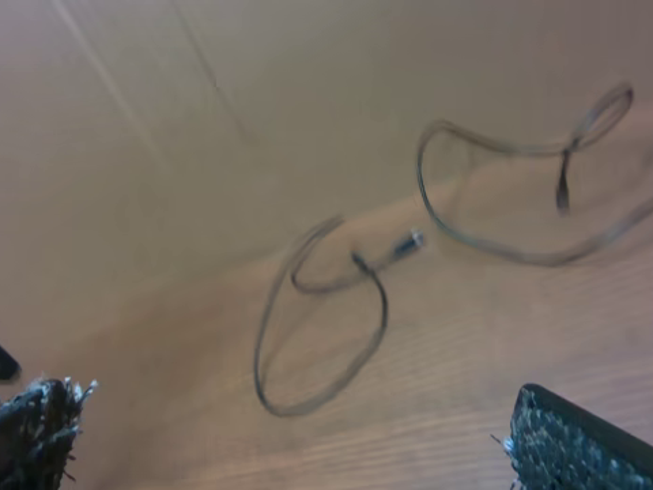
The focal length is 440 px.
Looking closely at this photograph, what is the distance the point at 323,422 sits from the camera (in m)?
0.40

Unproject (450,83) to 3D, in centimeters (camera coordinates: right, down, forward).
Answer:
(16.2, -21.1, 58.5)

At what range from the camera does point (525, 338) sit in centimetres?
37.5

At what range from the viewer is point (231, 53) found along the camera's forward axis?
572mm

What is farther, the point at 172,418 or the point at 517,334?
the point at 172,418

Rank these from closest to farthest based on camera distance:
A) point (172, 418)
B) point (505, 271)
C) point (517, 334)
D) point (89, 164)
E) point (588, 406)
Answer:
point (588, 406) < point (517, 334) < point (505, 271) < point (172, 418) < point (89, 164)

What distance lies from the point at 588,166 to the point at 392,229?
23.8 centimetres

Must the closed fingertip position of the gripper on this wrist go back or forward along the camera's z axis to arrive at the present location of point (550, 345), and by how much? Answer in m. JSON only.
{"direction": "forward", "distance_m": 0.264}

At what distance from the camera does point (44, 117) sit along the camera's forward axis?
61.9 cm

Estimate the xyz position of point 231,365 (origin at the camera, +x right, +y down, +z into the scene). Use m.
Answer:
(-0.112, 0.143, 0.518)

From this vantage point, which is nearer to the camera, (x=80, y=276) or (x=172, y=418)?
(x=172, y=418)

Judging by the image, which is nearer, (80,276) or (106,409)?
(106,409)

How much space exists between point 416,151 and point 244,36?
281mm

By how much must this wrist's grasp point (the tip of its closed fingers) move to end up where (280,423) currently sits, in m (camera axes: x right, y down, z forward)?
(-0.037, 0.134, 0.319)

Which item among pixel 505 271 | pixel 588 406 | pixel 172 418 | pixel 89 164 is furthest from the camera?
pixel 89 164

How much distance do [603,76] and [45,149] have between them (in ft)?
2.57

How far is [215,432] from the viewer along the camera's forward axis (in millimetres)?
441

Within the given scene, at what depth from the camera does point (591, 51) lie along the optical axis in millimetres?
562

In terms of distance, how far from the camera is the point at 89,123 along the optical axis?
622 mm

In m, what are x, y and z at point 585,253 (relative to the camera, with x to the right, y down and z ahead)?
(0.239, 0.008, 0.420)

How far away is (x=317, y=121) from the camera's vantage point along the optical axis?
0.62 meters

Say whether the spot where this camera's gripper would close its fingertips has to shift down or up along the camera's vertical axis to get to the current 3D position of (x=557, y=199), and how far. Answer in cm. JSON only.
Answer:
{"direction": "up", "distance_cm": 8.5}

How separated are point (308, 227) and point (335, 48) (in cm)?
26.5

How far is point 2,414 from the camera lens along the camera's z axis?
0.228ft

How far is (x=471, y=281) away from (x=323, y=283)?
19.2 centimetres

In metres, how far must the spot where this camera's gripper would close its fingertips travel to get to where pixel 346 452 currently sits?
0.30

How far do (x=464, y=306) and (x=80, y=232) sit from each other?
0.62m
